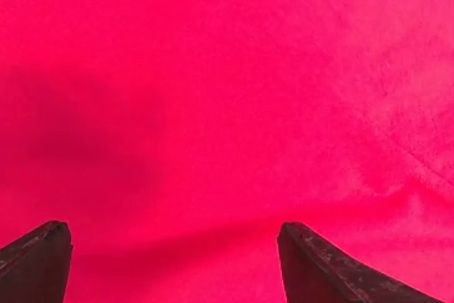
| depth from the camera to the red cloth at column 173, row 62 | 17.4cm |
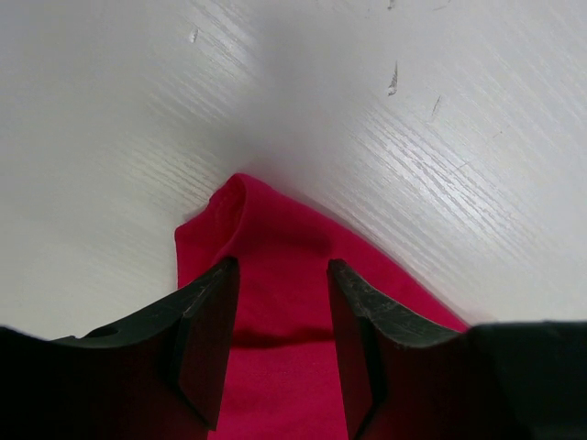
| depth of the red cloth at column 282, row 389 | 18.8cm |
